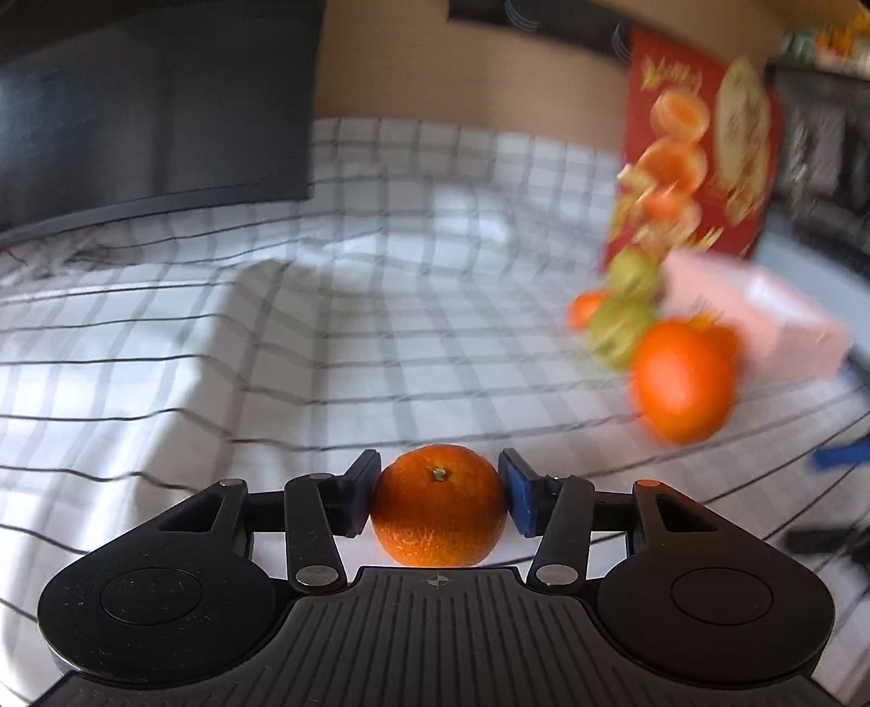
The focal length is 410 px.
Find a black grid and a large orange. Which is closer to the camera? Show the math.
Black grid: at (391, 312), depth ~ 34.5 cm
Large orange: at (439, 504), depth ~ 11.5 cm
Compare the depths: 11.5 < 34.5
Answer: large orange
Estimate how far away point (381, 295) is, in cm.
37.3
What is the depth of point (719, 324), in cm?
33.4
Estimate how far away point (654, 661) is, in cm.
3.8
